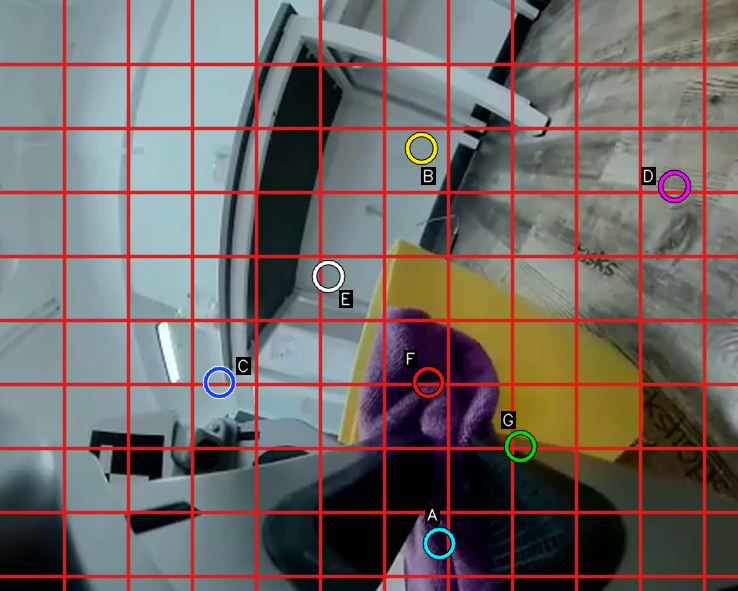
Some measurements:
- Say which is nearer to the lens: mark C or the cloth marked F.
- the cloth marked F
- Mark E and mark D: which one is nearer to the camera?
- mark D
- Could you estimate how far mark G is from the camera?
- 0.060 m
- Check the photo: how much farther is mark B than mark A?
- 1.171 m
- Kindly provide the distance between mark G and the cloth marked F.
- 0.042 m
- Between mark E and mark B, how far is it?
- 0.888 m
